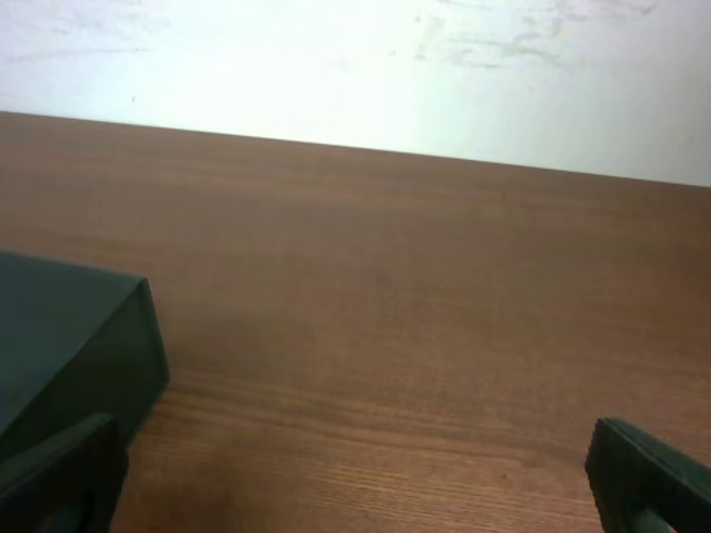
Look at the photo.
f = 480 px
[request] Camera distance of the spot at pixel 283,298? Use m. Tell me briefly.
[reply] Somewhere near 0.373 m.
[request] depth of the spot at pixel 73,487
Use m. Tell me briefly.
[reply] Somewhere near 0.079 m.
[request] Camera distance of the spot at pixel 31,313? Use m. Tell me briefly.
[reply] Around 0.226 m.
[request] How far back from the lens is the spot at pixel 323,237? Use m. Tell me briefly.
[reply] Maybe 0.444 m.
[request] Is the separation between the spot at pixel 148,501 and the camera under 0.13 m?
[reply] Nope.
